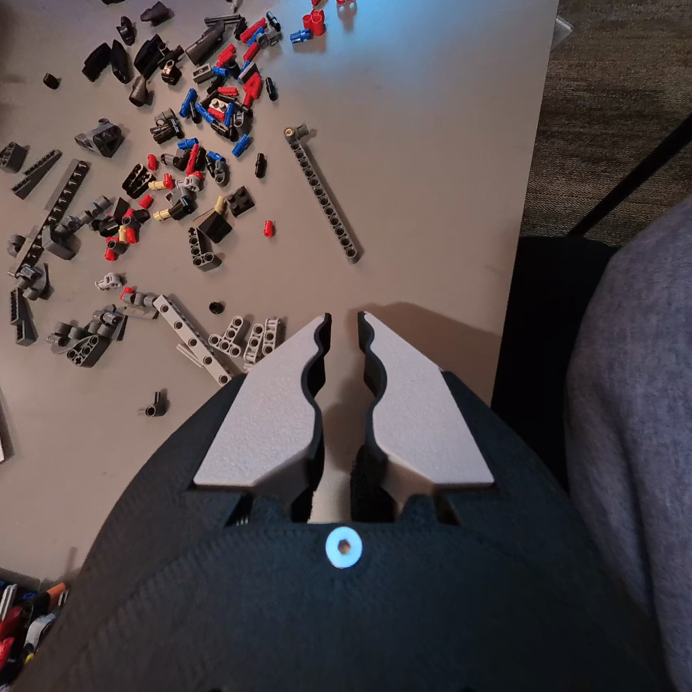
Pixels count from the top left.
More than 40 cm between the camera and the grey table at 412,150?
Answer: No.
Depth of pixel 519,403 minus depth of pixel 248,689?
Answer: 16.4 cm.
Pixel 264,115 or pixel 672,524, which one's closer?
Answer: Pixel 672,524.
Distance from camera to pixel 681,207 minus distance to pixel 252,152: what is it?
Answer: -6.9 cm.
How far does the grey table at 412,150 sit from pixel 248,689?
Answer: 23.3 cm.
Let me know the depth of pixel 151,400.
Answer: 18.4 cm.
